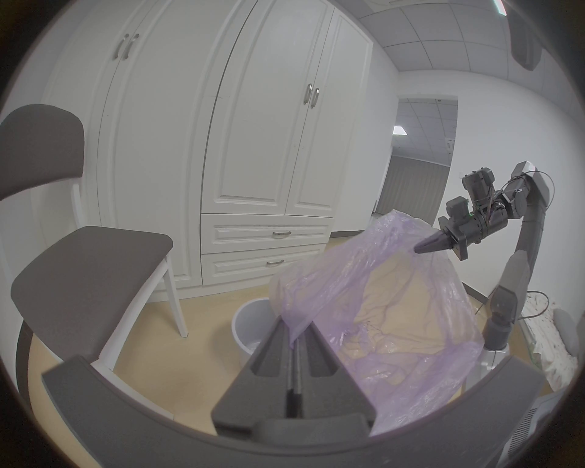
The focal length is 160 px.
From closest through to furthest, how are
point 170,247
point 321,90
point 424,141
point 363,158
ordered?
point 170,247
point 321,90
point 363,158
point 424,141

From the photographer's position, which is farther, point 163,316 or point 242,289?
point 242,289

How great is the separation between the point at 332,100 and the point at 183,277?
114.3cm

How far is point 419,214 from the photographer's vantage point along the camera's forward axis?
492.4 centimetres

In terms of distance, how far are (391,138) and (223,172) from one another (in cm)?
262.5

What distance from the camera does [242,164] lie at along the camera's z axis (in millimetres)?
583

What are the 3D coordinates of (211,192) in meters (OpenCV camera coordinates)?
(-0.311, -0.164, 0.558)

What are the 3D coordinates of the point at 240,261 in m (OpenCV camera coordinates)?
(-0.260, 0.136, 0.765)

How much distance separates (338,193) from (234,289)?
0.84 meters

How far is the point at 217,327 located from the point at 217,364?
17.1 centimetres

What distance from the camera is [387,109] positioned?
5.519ft

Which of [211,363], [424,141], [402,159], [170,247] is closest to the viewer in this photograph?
[170,247]

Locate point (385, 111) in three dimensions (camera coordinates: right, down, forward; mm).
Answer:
(1344, -1771, 1689)

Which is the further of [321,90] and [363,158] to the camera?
[363,158]

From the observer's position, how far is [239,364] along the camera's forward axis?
46.4cm

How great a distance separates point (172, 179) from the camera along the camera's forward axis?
1.502 ft

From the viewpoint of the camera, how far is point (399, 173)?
17.079 feet

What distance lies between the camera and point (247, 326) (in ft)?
1.63

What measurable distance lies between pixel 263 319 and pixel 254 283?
1.207 ft

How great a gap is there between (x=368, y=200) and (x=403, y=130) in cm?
344.4

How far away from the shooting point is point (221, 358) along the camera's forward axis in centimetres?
46.6

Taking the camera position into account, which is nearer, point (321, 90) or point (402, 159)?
point (321, 90)

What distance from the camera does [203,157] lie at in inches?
19.19
